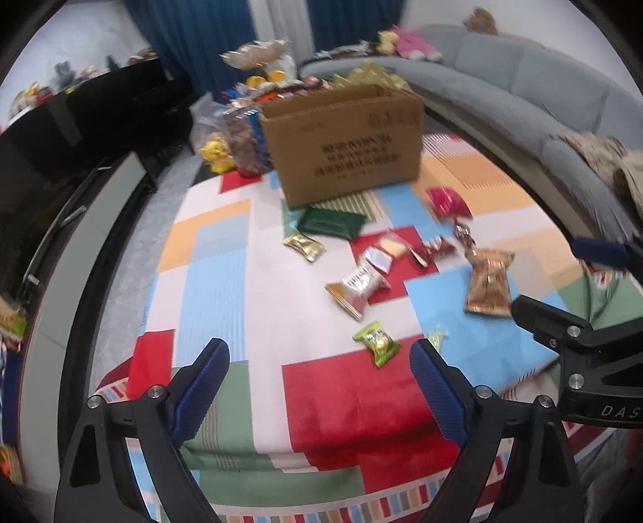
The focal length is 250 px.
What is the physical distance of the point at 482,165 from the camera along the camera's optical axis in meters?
0.403

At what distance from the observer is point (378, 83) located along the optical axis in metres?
0.382

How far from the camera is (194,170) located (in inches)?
60.66

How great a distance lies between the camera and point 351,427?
7.71 inches

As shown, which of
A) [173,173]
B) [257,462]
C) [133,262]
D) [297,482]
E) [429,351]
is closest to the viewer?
[429,351]

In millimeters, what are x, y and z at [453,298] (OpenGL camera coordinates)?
(155, -29, -253)

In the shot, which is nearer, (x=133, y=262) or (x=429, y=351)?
(x=429, y=351)

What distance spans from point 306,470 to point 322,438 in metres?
0.044

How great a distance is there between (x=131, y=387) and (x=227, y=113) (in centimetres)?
52.1

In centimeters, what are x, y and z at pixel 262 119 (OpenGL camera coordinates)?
(-7.3, 19.9, -26.9)

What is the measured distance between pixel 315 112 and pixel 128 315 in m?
1.098

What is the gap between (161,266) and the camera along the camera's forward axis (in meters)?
0.367

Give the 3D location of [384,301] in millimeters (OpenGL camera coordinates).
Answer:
(73, -31, -268)

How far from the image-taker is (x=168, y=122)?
1465 mm

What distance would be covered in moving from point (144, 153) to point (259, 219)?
183.4 cm

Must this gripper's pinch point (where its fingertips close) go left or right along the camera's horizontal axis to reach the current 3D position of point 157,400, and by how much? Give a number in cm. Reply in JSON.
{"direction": "left", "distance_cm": 5.5}

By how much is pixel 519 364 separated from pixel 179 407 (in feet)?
0.977

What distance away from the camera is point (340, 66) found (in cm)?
140.9

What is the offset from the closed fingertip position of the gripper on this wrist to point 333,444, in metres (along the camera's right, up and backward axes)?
(0.014, -0.125, -0.062)

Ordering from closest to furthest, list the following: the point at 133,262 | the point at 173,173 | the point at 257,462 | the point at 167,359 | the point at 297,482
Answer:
the point at 297,482, the point at 257,462, the point at 167,359, the point at 133,262, the point at 173,173

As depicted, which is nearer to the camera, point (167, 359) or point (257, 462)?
point (257, 462)

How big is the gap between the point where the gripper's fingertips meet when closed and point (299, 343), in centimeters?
13.2

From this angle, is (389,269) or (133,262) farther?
(133,262)

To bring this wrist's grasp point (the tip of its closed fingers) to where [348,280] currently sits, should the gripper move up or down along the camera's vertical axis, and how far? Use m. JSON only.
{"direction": "up", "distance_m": 0.028}

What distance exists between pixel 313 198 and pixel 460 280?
0.792ft

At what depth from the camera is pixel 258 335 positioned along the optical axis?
0.268m

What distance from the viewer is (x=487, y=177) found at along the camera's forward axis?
37.7 cm
